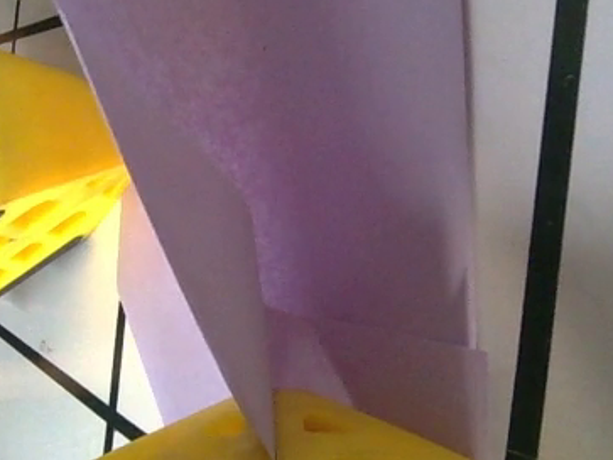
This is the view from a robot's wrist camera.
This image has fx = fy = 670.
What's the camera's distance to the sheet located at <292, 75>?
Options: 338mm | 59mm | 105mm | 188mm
105mm

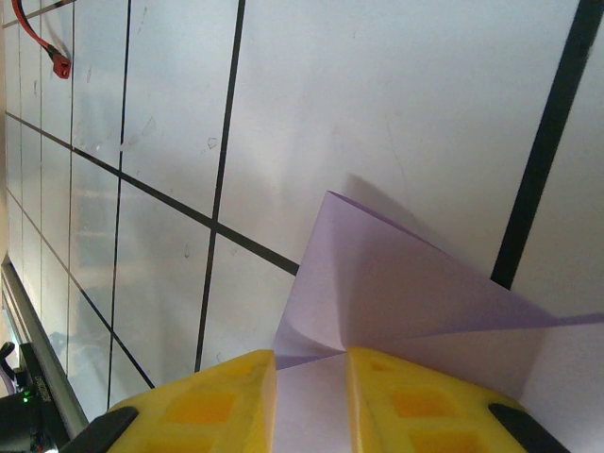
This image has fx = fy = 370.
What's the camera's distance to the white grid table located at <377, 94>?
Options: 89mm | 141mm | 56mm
89mm

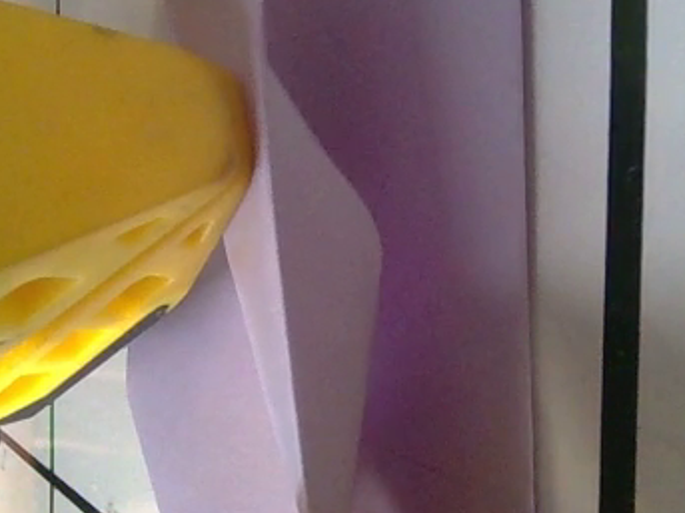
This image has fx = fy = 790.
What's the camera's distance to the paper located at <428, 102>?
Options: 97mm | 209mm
97mm

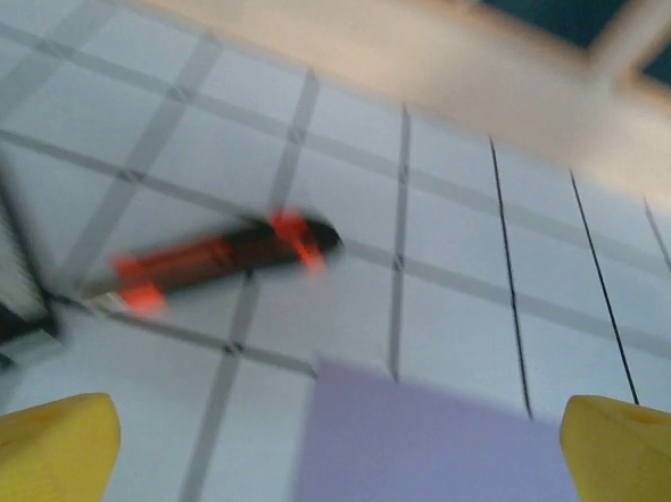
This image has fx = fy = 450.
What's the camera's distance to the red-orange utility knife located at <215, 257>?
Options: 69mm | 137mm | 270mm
270mm

